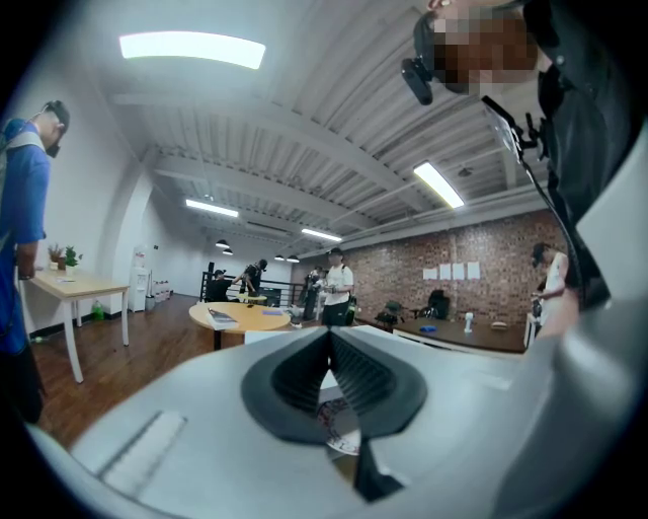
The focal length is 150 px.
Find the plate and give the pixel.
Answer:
(339, 420)

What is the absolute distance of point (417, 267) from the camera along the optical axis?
2998 mm

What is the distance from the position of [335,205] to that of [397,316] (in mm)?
2904

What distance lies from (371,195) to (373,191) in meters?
0.143

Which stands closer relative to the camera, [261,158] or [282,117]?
[282,117]

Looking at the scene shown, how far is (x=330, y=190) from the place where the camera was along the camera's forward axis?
290.1 centimetres

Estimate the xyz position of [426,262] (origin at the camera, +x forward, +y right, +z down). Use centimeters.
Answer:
(283.6, 212.6, 16.4)

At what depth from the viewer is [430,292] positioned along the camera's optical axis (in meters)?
2.629

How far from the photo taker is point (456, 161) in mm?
1610

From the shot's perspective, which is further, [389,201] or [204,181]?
[389,201]

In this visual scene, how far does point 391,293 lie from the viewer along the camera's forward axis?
11.266 feet

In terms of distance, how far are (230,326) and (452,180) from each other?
11.498 ft

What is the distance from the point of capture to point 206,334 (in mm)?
2077

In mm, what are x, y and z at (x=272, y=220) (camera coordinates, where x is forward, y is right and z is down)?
(4434, -1561, -1021)

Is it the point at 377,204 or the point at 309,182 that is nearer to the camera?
the point at 309,182

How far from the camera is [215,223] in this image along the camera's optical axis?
4219mm

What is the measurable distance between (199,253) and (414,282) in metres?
6.053

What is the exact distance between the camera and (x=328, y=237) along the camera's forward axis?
4134 mm
